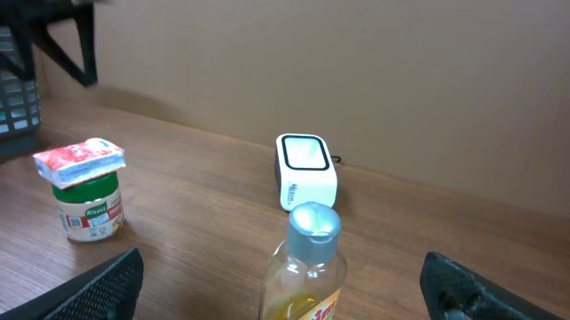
Which item is narrower across in real life, the small pink printed carton at (77, 163) or the silver cap at (313, 231)? silver cap
To get the jar over to the silver cap at (313, 231), would it have to go right or left in the image? right
To get the white box-shaped barcode scanner onto the silver cap at (313, 231), is the required image direction down or up? down
